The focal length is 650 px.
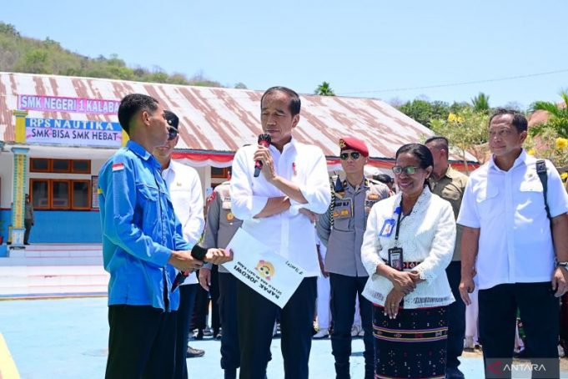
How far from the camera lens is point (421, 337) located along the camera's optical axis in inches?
157

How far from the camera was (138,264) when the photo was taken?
10.2ft

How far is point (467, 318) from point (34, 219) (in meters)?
18.2

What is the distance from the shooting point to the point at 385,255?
415 cm

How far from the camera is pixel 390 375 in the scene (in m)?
4.05

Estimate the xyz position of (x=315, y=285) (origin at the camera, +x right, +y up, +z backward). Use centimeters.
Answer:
(18, -56, -376)

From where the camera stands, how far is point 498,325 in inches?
168

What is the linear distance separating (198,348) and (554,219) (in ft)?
13.9

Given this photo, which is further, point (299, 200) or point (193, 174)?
point (193, 174)

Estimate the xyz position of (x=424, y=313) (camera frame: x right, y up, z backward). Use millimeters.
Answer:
(871, -770, -4027)

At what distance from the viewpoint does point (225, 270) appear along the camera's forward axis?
5.34 meters

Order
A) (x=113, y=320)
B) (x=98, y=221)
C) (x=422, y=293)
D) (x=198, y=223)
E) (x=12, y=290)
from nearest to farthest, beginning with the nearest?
1. (x=113, y=320)
2. (x=422, y=293)
3. (x=198, y=223)
4. (x=12, y=290)
5. (x=98, y=221)

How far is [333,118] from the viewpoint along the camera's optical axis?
982 inches

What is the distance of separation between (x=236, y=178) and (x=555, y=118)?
57.0 feet

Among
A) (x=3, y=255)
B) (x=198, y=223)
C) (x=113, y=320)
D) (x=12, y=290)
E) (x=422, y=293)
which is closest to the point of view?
(x=113, y=320)

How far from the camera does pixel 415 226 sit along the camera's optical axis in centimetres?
411

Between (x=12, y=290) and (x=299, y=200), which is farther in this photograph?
(x=12, y=290)

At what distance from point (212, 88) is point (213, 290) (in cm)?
2036

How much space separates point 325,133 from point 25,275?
38.0 ft

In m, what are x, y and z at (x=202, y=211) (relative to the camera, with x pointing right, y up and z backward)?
(-0.62, -0.17, -4.88)

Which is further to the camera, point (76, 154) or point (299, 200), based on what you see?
point (76, 154)

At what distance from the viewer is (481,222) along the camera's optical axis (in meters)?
4.39

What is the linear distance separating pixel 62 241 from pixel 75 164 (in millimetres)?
2725
